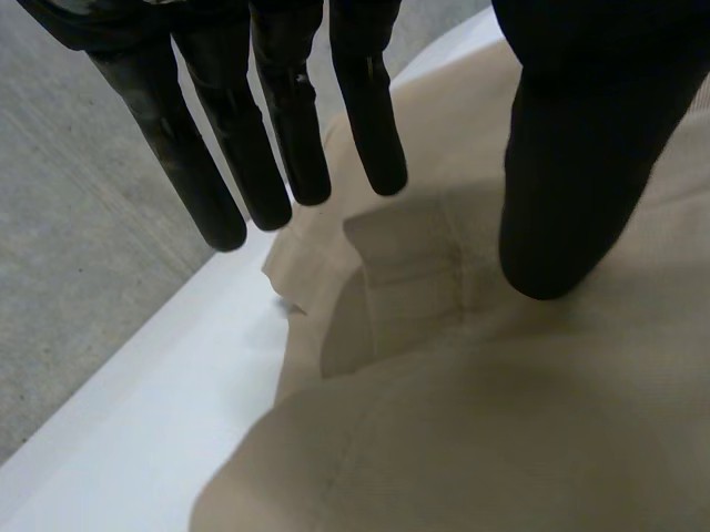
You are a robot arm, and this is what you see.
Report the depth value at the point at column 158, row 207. about 0.511 meters
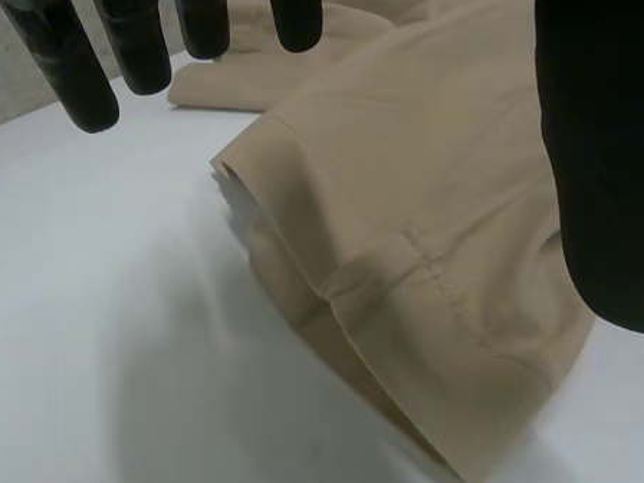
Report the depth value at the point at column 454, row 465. about 0.147 meters
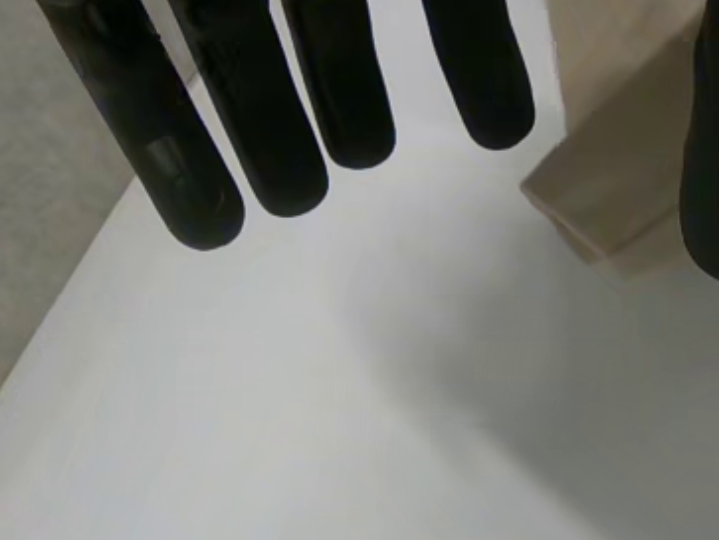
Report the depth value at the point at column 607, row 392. about 0.176 meters
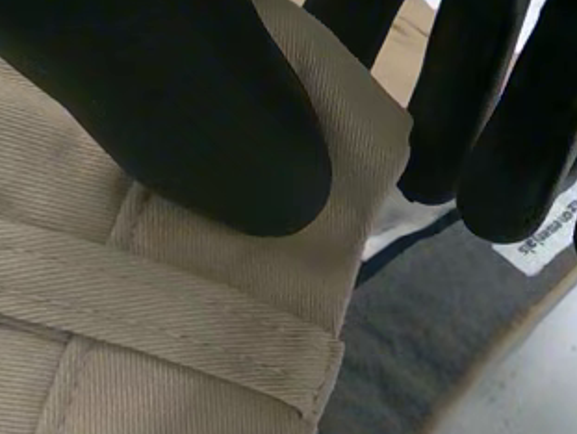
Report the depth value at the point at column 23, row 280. about 0.110 meters
